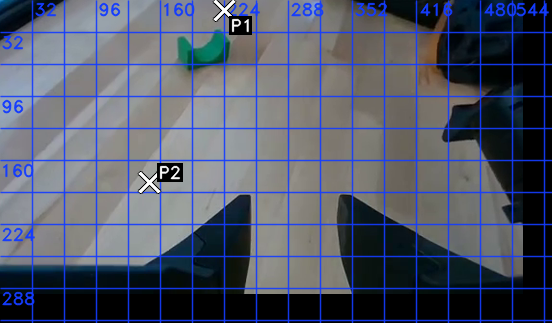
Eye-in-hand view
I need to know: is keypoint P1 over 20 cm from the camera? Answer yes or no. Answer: Yes.
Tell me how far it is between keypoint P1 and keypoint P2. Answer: 33.1 cm.
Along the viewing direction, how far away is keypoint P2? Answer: 30.0 cm.
